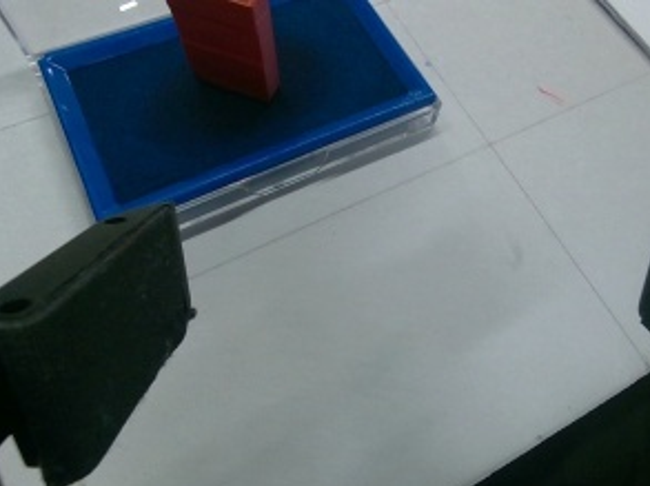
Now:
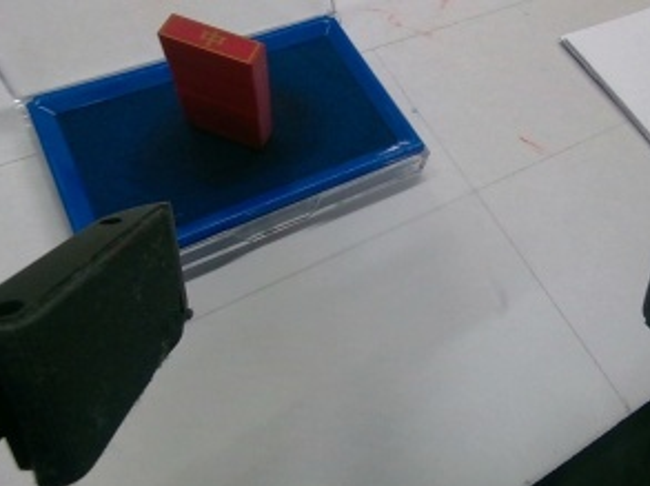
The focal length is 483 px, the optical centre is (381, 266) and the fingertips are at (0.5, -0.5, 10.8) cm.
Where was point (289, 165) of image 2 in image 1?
[297, 117]
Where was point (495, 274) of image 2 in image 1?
[511, 228]
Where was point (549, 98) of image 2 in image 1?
[571, 47]
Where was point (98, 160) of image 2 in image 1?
[109, 116]
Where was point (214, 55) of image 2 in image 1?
[216, 2]
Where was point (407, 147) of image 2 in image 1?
[417, 98]
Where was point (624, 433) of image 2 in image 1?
[644, 391]
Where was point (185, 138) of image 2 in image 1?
[193, 92]
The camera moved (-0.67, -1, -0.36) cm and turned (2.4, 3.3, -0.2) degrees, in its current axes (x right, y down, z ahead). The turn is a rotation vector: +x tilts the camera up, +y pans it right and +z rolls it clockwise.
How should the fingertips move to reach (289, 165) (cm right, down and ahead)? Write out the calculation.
Same point in image 1: (297, 117)
Lens distortion: small
Corrected for the turn = (297, 117) rotated by (-2.4, -3.3, 0.2) degrees = (270, 137)
Shift in y = 137 - 165 = -28 px
Pixels from centre = 137 - 266 = -129 px
Depth = (focal length * move down - pixels from centre * move ahead) / shift = (483 * (-1) - (-129) * (-0.36)) / (-28) = (-483 - 46.44) / (-28) = -529.44 / (-28) = 18.9 cm
Right of the camera = (x - centre x) * depth / focal length = (289 - 381) * 18.9 / 483 = -3.6 cm
Down from the camera = (y - centre y) * depth / focal length = (165 - 266) * 18.9 / 483 = -4.0 cm
From the fingertips = (right, down, depth) - fingertips = (-3.6, -4.0, 18.9) - (0.5, -0.5, 10.8) = (-4.1, -3.5, 8.1) cm
Between the fingers? no
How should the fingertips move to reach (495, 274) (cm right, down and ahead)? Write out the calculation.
Same point in image 1: (511, 228)
Lens distortion: small
Corrected for the turn = (511, 228) rotated by (-2.4, -3.3, 0.2) degrees = (481, 249)
Shift in y = 249 - 274 = -25 px
Pixels from centre = 249 - 266 = -17 px
Depth = (focal length * move down - pixels from centre * move ahead) / shift = (483 * (-1) - (-17) * (-0.36)) / (-25) = (-483 - 6.12) / (-25) = -489.12 / (-25) = 19.6 cm
Right of the camera = (x - centre x) * depth / focal length = (495 - 381) * 19.6 / 483 = 4.6 cm
Down from the camera = (y - centre y) * depth / focal length = (274 - 266) * 19.6 / 483 = 0.3 cm
From the fingertips = (right, down, depth) - fingertips = (4.6, 0.3, 19.6) - (0.5, -0.5, 10.8) = (4.1, 0.8, 8.8) cm
Between the fingers? no
